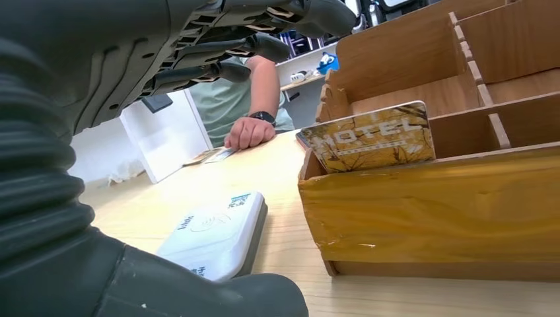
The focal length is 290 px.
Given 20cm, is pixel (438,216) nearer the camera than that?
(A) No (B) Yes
B
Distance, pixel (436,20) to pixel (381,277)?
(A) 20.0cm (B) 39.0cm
A
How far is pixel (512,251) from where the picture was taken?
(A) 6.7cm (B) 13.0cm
B
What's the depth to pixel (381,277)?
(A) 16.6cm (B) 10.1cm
A
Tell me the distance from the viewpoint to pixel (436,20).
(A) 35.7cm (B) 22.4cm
B
